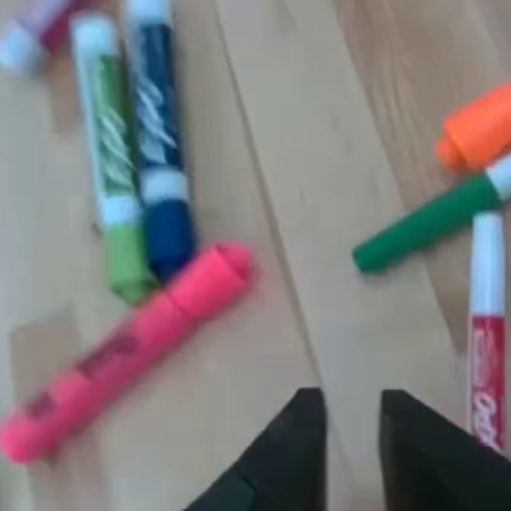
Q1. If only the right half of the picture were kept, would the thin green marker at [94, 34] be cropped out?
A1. Yes

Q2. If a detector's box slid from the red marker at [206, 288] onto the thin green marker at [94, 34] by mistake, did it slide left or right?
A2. Left

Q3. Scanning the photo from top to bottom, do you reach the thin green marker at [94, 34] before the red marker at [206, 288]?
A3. Yes

